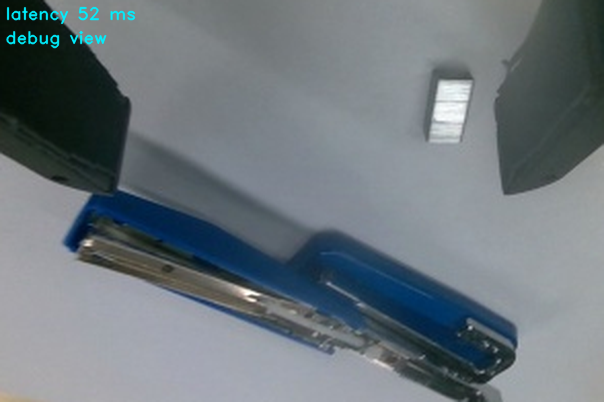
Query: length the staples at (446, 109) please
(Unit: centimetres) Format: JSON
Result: {"result_cm": 2.5}
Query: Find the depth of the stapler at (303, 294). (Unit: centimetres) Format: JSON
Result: {"result_cm": 17.4}
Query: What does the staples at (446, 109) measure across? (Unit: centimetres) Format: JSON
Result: {"result_cm": 1.4}
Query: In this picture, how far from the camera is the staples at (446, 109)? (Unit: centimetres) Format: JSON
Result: {"result_cm": 15.4}
